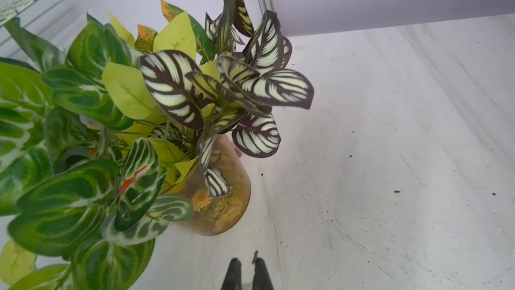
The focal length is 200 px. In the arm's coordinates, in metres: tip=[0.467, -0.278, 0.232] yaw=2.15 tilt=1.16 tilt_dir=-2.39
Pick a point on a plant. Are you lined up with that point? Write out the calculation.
Plant: at (74, 184)
Where the gripper would land if it went straight down: (249, 269)
Error right in the picture ≈ -0.079 m
Error up in the picture ≈ 0.035 m
Picture right, in the arm's axes = (cos(yaw), sin(yaw)) = (cos(2.15), sin(2.15)) = (-0.547, 0.837)
Picture up, in the arm's axes = (-sin(yaw), cos(yaw)) = (-0.837, -0.547)
Move = error right * picture right + error up * picture up = -0.079 * (-0.547, 0.837) + 0.035 * (-0.837, -0.547) = (0.014, -0.085) m
New position = tip + move = (0.467, -0.278) + (0.014, -0.085) = (0.481, -0.363) m
Distance to move = sqrt(0.014^2 + (-0.085)^2) = 0.086 m
Lined up (within 0.02 m)? 0.086 >= 0.02, so no
